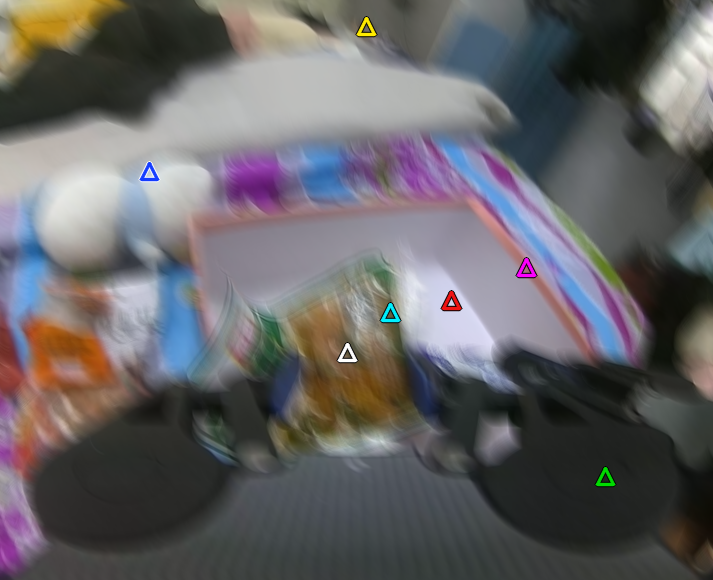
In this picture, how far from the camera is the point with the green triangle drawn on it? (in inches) 1.7 in.
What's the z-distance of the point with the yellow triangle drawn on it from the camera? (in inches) 61.6 in.
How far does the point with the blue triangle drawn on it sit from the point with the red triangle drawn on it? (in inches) 15.9 in.
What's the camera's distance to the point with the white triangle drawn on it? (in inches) 5.6 in.
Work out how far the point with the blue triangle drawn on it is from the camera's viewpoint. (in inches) 11.6 in.
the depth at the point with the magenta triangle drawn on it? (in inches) 13.7 in.
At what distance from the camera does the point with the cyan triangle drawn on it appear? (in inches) 5.8 in.
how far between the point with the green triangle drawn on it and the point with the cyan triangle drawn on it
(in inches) 4.5 in.
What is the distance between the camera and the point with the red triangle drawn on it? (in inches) 17.2 in.
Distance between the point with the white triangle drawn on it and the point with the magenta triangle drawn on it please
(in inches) 11.4 in.
